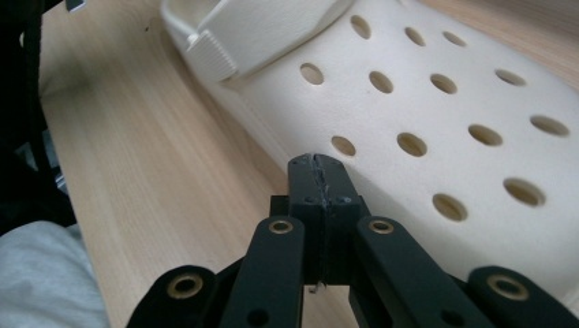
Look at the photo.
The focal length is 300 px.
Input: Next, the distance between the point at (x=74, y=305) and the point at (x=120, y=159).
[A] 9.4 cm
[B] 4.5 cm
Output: A
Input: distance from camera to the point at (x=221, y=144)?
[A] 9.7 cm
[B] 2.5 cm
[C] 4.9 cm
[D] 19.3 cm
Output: D
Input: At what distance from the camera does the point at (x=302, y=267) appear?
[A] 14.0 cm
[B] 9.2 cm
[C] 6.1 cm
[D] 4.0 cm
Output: C
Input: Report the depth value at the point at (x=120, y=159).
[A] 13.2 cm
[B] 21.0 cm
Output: B
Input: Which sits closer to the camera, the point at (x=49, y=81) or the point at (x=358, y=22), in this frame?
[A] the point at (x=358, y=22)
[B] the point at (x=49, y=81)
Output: A
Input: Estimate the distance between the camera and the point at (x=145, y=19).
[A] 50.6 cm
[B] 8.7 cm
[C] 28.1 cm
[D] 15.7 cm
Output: C
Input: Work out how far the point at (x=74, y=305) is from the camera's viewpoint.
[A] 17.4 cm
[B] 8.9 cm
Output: A
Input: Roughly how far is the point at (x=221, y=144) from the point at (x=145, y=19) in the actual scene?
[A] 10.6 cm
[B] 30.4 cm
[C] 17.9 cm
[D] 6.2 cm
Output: C
